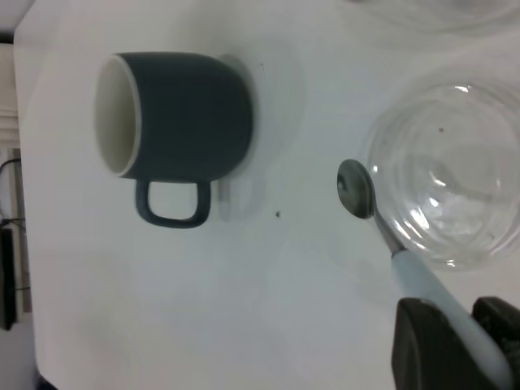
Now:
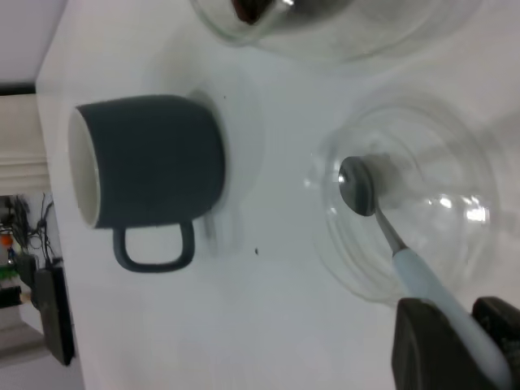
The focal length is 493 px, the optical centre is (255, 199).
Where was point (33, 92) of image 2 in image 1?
[11, 42]
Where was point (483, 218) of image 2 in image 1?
out of view
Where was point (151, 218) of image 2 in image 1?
[179, 173]
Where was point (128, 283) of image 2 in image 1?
[111, 245]
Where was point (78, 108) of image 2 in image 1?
[120, 55]
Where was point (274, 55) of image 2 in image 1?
[326, 27]
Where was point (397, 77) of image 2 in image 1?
[462, 58]
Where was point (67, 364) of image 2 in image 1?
[8, 328]
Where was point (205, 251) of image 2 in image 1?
[217, 214]
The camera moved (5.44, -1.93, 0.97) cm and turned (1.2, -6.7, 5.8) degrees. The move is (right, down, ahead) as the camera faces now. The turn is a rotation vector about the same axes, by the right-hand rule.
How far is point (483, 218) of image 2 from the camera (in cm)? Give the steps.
Same point in image 1: out of view, so can't triangulate
Depth ≈ 18.3 cm
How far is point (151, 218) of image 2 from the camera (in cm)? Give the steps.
Same point in image 1: (179, 173)
Lens distortion: small
Without the rotation = (179, 173) rotated by (-1.2, 6.7, -5.8) degrees = (235, 188)
Disparity in x = 235 - 151 = 84 px
Pixels from centre = 235 - 255 = -20 px
Depth = (focal length × move right - pixels from centre × move ahead) / disparity = (493 × 5.44 - (-20) × 0.97) / 84 = (2681.92 - (-19.4)) / 84 = 2701.32 / 84 = 32.2 cm
